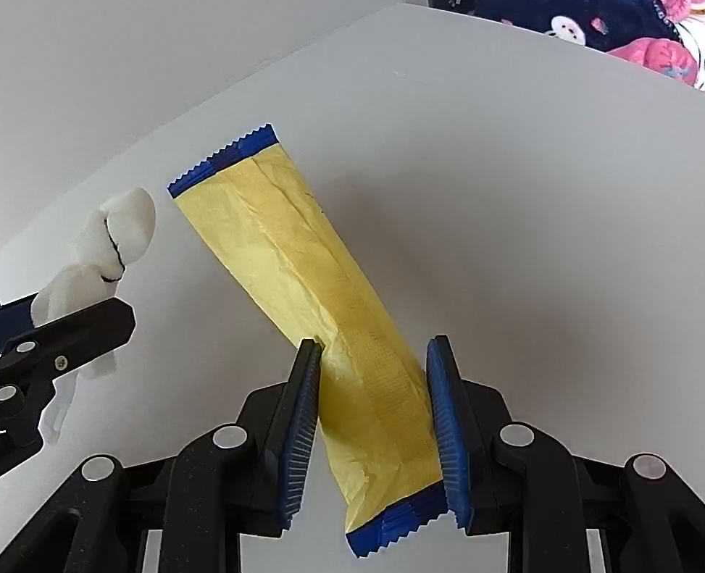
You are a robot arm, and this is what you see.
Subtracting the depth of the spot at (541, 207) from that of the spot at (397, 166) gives 0.044 metres.
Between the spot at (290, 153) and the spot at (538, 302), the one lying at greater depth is the spot at (290, 153).
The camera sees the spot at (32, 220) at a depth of 0.331 metres.
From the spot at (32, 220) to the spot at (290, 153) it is 0.260 metres.
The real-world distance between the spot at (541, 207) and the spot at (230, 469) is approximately 0.199 metres.
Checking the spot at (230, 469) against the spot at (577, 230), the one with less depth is the spot at (230, 469).
